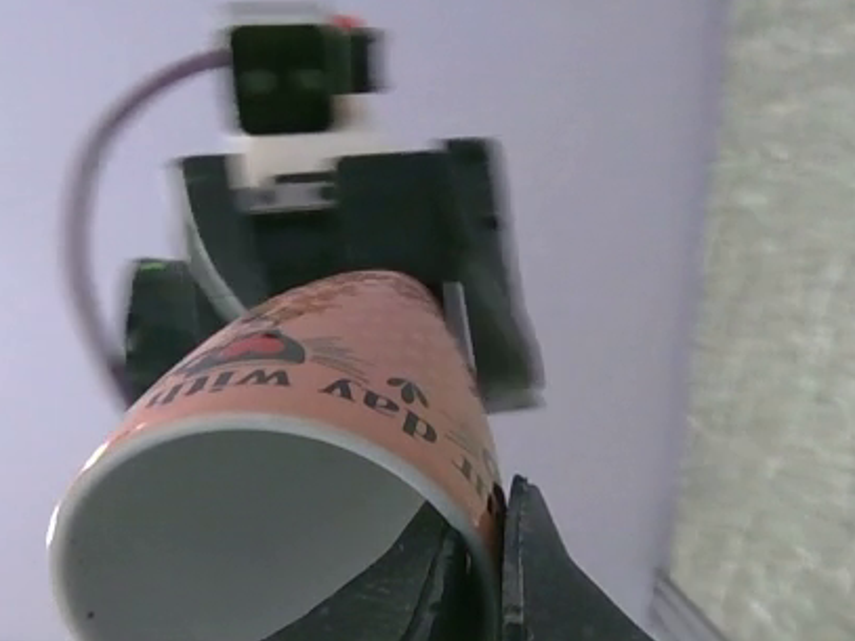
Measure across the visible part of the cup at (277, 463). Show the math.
Actual span ≈ 5.6 cm
Edge pixels: (108, 441), (499, 492)
Apparent span = √((499 − 108)² + (492 − 441)²) = 394 px
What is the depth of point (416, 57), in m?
0.783
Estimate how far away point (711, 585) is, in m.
0.800
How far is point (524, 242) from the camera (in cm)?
83.2
